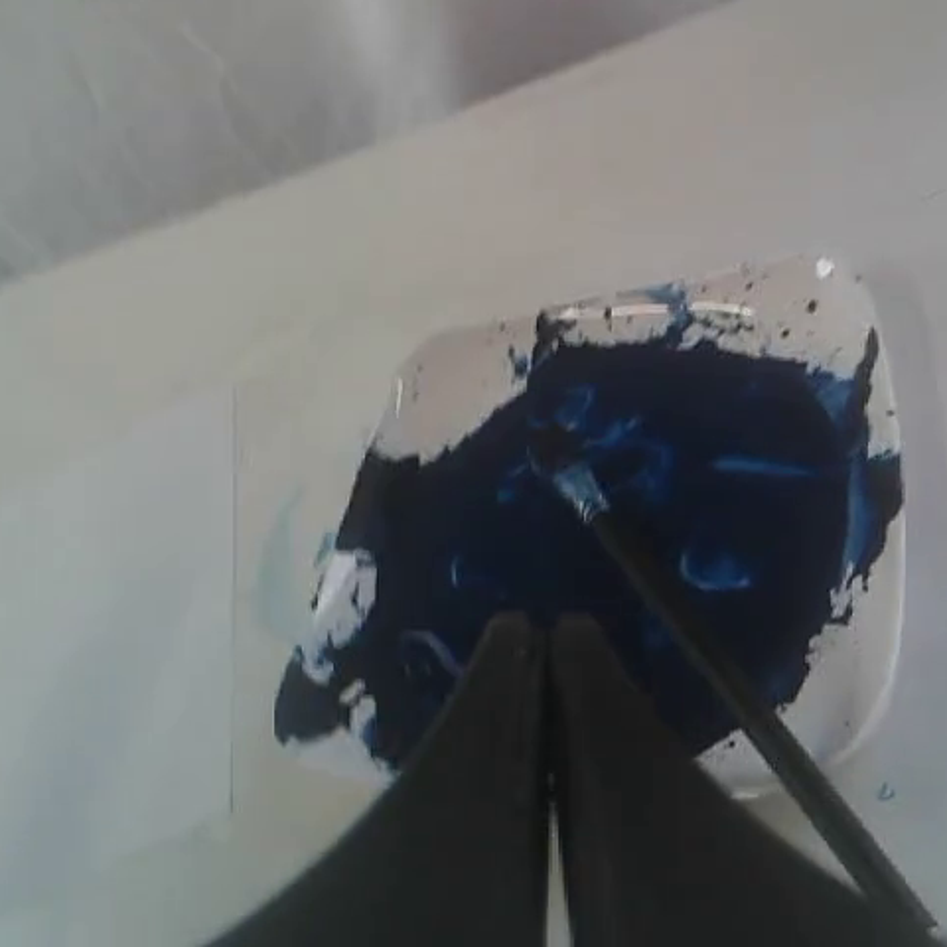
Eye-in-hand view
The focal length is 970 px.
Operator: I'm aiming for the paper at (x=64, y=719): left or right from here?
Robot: left
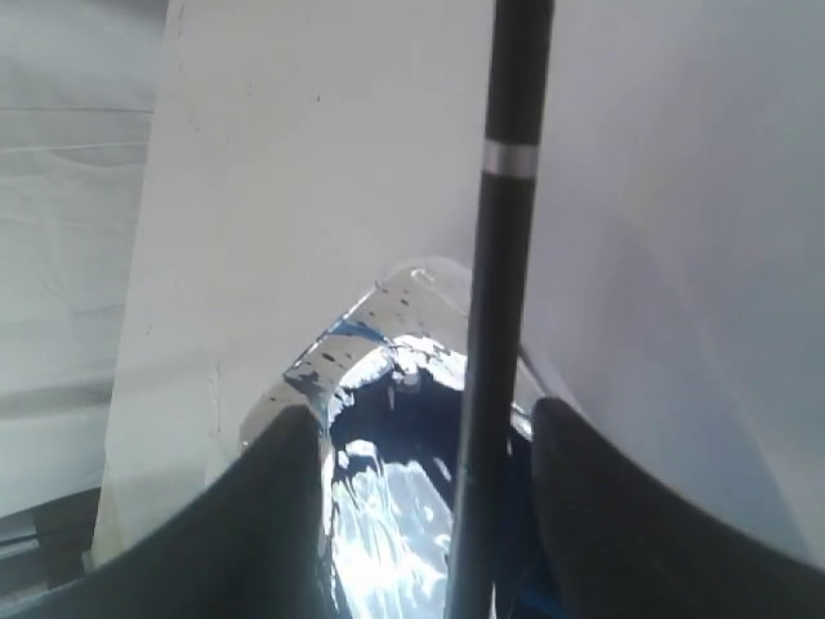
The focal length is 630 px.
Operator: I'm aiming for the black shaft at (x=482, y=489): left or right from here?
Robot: right
